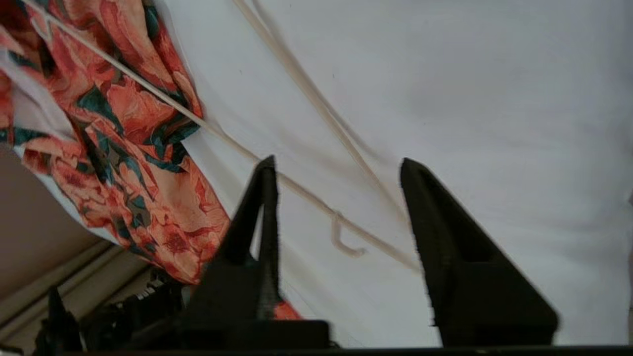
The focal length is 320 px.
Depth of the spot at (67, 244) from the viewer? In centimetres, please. approximately 138.2 centimetres
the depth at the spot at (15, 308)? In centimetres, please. approximately 122.5 centimetres
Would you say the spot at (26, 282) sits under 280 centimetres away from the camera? yes
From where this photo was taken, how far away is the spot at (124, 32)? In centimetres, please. approximately 23.8 centimetres
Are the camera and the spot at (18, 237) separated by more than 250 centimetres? no
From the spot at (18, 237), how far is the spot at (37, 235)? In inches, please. approximately 2.2 inches
